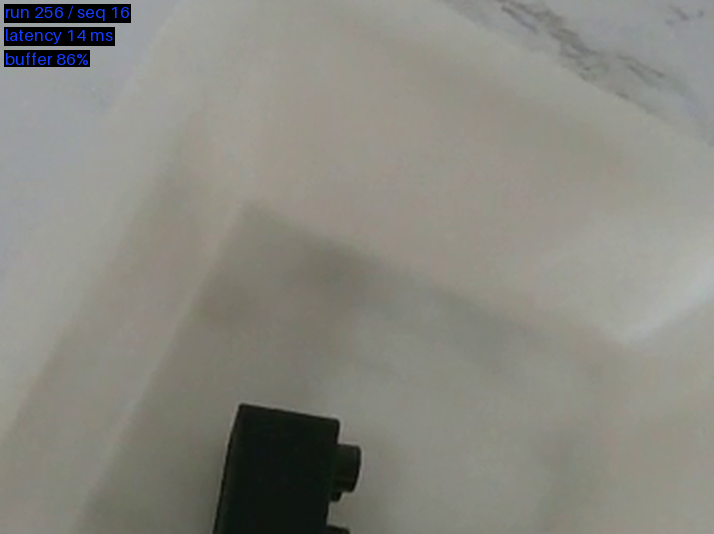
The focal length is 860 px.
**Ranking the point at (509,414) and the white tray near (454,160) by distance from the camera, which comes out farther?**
The point at (509,414)

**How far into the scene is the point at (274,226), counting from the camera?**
About 8.1 in

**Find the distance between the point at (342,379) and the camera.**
About 7.7 in

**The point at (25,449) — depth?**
About 5.2 in

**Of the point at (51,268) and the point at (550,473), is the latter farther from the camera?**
Yes

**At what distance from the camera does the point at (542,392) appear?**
About 8.0 in

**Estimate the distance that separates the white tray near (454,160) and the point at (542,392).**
About 2.6 in

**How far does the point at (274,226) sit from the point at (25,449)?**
About 3.5 in

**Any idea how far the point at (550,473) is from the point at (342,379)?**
About 2.1 in

